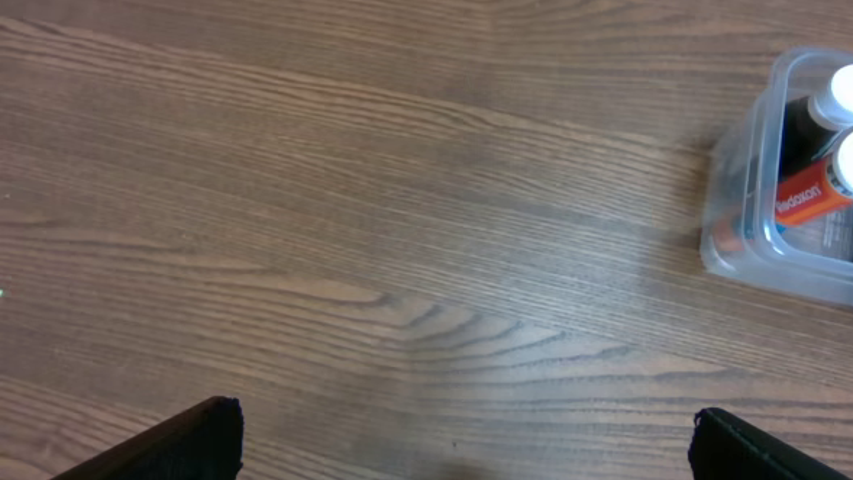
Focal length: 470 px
**What is the full left/right, up/down, forward/back move of the jaws toward the white ribbed cap located at x=850, y=97?**
In the tool frame, the white ribbed cap located at x=850, y=97 is offset from the fingertips by 20.6 centimetres to the right, 3.9 centimetres up and 19.1 centimetres forward.

